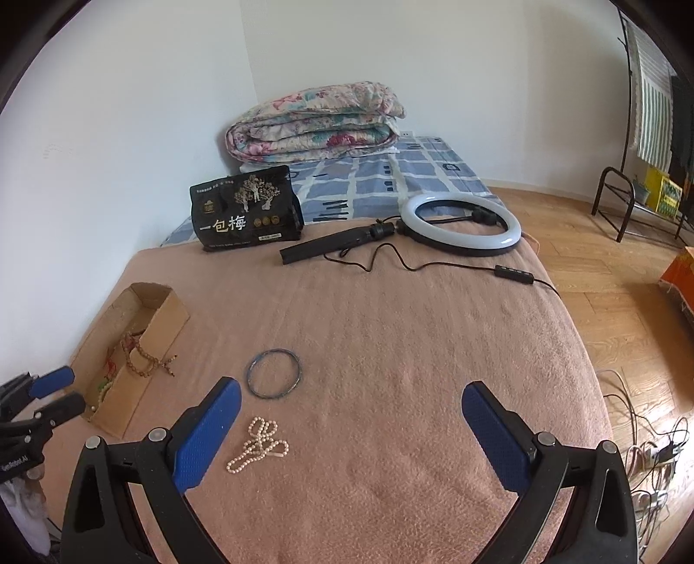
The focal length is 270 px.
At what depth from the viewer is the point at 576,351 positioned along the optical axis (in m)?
0.26

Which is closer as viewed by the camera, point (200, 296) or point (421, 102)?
point (200, 296)

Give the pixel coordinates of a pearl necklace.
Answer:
[258, 445]

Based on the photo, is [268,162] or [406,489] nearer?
[406,489]

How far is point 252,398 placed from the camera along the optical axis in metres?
0.28

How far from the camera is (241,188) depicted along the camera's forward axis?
46.2cm

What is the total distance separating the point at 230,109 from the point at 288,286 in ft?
3.79

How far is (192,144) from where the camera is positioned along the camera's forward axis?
2.513ft

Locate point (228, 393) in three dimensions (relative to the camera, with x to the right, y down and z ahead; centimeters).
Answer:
(-4.9, 3.7, 9.6)

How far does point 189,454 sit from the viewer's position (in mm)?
62

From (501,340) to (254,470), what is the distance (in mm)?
322

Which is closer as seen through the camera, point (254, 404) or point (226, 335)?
point (254, 404)

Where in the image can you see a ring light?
(461, 223)

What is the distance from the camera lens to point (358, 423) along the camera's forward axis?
251mm

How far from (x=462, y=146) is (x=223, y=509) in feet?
5.73

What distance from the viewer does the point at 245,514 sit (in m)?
0.18

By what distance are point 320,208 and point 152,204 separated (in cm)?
56.0

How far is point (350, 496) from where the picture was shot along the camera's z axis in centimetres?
19.8

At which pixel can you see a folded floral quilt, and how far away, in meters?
[317, 121], 0.883 meters

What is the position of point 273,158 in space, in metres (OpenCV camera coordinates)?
(-0.322, -0.606, 0.983)
